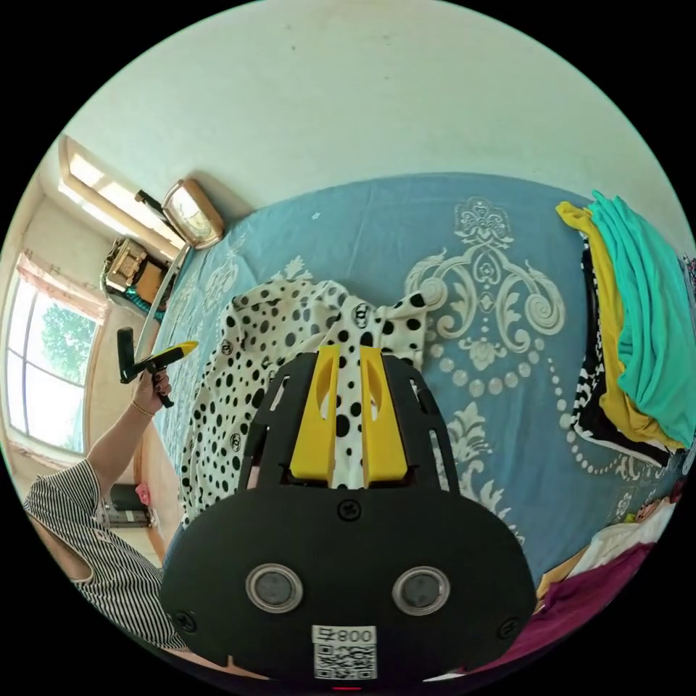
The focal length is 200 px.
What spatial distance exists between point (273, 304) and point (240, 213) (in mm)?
917

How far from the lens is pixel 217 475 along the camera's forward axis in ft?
1.59

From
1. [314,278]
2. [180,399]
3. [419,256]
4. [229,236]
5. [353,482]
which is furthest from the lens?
[229,236]

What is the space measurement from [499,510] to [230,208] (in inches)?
64.83

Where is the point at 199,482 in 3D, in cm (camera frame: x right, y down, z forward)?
(-51.1, 43.9, 49.7)

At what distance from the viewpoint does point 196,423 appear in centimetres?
59.4

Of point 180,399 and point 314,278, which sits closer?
point 314,278

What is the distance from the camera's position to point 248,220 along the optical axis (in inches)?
36.03

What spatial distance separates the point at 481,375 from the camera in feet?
1.00

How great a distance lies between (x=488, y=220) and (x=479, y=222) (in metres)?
0.03

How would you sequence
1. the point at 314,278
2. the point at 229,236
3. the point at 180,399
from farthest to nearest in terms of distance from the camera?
the point at 229,236, the point at 180,399, the point at 314,278

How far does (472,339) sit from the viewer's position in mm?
328

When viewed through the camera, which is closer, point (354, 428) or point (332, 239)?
point (354, 428)

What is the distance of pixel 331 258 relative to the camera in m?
0.53

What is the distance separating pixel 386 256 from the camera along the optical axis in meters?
0.45

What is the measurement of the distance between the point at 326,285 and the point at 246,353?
31.4cm

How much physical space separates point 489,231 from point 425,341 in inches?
12.68

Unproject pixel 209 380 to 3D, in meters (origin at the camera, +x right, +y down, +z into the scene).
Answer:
(-0.487, 0.092, 0.611)

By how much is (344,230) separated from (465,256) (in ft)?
1.15

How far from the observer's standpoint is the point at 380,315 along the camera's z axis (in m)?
0.37

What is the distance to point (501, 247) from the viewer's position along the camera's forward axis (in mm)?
340

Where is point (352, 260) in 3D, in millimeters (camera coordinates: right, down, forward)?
(9, -240, 493)

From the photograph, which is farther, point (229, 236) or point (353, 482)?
point (229, 236)
